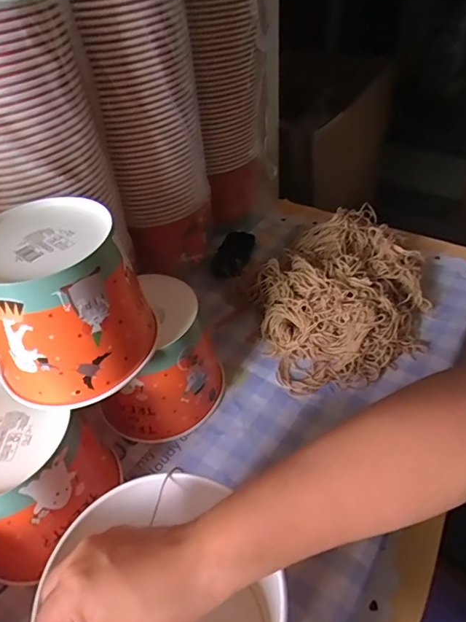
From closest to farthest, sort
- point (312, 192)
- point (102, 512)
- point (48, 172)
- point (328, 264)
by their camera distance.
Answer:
point (102, 512) < point (48, 172) < point (328, 264) < point (312, 192)

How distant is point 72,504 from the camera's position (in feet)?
1.384

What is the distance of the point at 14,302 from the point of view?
1.143 ft

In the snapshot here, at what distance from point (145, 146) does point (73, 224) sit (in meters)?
0.198

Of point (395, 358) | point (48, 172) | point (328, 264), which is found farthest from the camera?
point (328, 264)

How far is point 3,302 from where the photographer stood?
35.0 cm

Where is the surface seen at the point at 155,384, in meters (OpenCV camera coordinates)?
(-0.083, 0.078, 0.485)

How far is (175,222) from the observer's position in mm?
656

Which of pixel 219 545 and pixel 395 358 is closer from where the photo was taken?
pixel 219 545

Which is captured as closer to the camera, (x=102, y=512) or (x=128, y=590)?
(x=128, y=590)

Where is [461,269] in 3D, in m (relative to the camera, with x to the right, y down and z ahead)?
(0.372, -0.068, 0.744)

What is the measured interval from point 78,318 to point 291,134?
1048 mm

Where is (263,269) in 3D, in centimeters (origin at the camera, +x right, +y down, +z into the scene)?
(4.3, -6.0, 64.7)

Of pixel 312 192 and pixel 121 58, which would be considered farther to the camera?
pixel 312 192

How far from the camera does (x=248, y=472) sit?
506mm

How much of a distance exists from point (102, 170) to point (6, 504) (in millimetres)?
354

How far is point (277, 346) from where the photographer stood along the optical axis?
0.625 meters

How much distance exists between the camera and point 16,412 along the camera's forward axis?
1.425ft

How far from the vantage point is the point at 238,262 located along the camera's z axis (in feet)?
2.371

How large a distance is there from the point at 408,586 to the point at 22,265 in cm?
49.2

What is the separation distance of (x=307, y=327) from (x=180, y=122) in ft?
1.012

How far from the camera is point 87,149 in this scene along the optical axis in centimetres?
47.2

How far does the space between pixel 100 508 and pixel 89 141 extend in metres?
0.356
